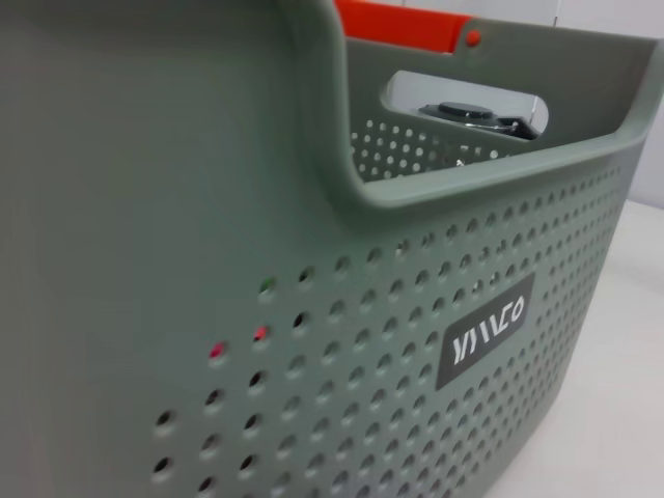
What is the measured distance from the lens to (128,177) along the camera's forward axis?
86 millimetres

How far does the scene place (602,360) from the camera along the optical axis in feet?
1.347

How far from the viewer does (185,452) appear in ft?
0.376

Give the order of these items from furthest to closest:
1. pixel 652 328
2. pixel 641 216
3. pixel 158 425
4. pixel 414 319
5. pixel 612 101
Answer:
pixel 641 216
pixel 652 328
pixel 612 101
pixel 414 319
pixel 158 425

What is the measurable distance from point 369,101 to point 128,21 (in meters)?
0.358

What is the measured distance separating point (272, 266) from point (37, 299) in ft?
0.136

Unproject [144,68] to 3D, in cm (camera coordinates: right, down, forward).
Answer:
(-2.3, -2.4, 8.1)

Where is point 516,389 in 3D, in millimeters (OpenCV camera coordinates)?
(72, 52, 241)

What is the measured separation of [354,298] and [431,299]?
0.032m

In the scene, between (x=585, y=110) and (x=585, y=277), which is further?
(x=585, y=110)

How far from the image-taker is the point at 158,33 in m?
0.081

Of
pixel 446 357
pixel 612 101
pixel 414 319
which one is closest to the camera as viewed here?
pixel 414 319

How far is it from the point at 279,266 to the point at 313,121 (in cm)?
2.8

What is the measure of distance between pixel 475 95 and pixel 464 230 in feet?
2.068

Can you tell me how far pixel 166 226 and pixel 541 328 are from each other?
0.186 metres

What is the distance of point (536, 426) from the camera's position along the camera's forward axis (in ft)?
1.015

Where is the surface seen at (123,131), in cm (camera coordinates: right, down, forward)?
(-2.6, -1.6, 8.3)

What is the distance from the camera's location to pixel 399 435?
0.571 feet

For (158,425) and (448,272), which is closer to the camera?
(158,425)

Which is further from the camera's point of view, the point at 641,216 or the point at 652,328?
the point at 641,216

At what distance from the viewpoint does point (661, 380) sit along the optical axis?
0.396 metres

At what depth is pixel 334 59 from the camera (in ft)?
0.315

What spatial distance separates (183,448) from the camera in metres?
0.114
